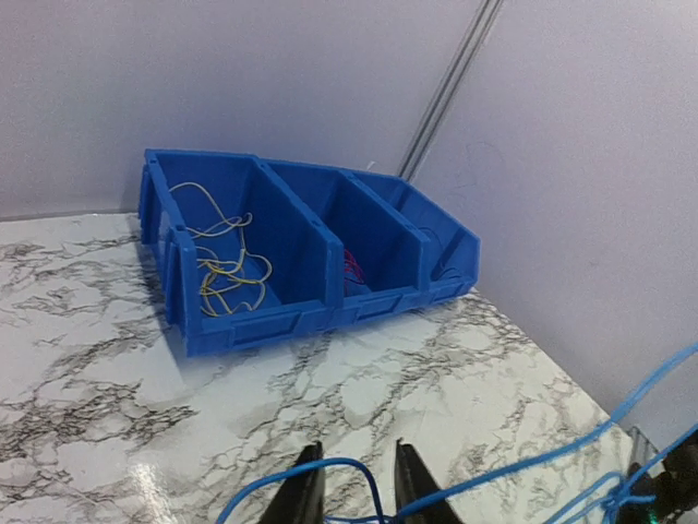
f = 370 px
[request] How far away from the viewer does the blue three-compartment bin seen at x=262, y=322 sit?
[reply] ~31.9 centimeters.
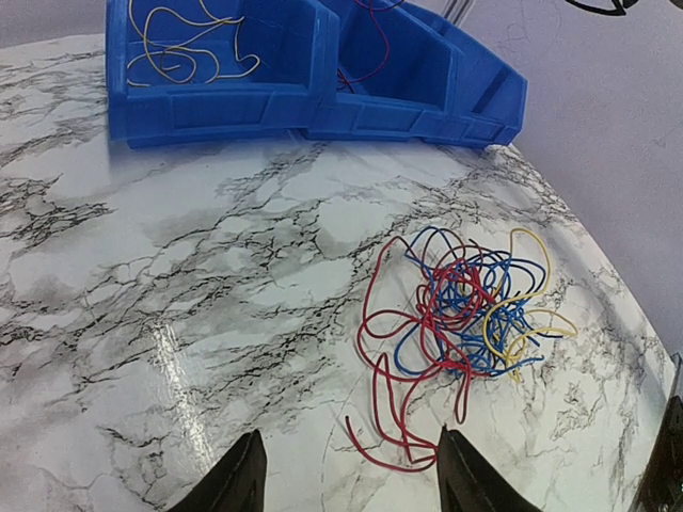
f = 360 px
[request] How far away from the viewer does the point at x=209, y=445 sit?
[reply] ~14.4 centimeters.
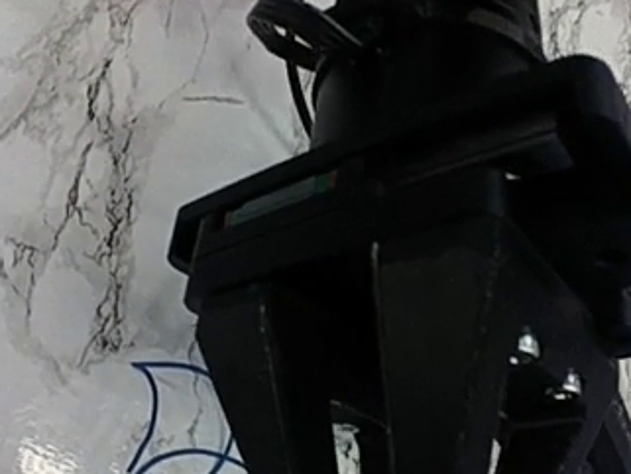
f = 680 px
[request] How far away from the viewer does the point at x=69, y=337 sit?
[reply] ~25.0 centimeters.
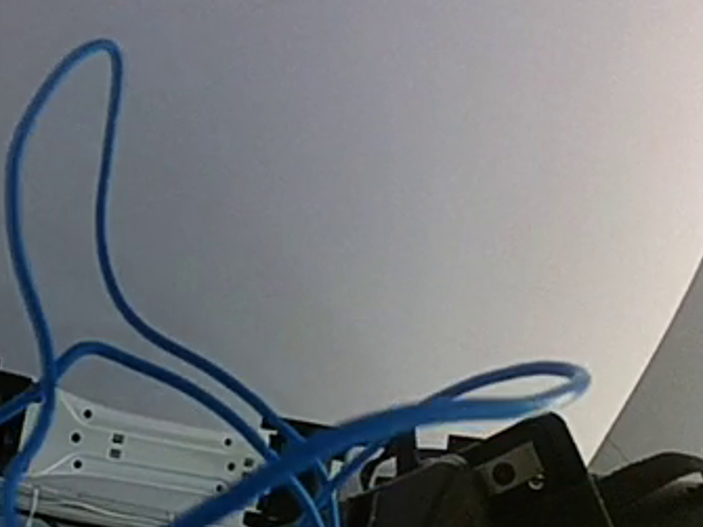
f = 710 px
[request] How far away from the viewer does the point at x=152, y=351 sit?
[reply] ~68.0 centimeters.
